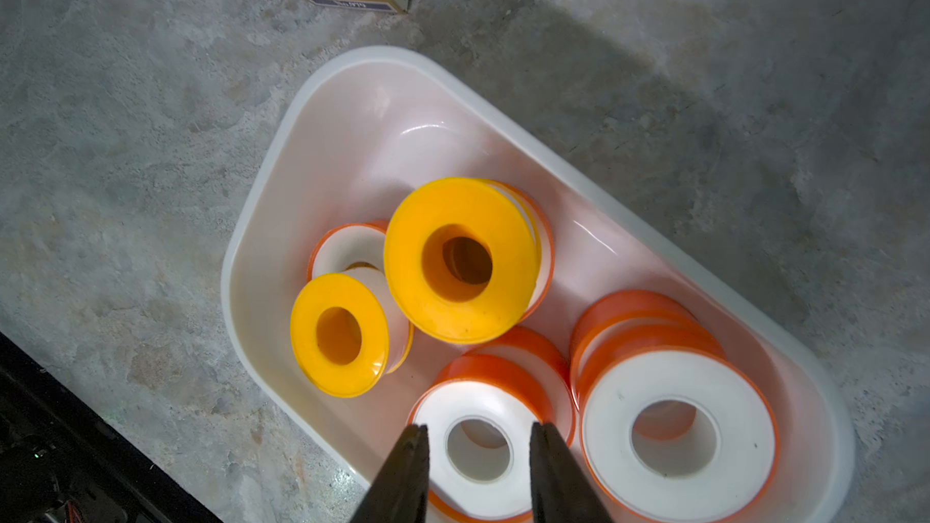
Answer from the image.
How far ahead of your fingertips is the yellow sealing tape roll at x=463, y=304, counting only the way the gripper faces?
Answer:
4.8 centimeters
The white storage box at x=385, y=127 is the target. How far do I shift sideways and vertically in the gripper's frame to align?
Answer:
4.9 centimeters to the left and 5.8 centimeters up
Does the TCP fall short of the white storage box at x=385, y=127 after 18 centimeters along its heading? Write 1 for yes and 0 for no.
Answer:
0
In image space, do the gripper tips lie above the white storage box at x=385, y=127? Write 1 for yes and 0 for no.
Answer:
0
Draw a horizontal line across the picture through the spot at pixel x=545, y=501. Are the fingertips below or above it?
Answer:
above
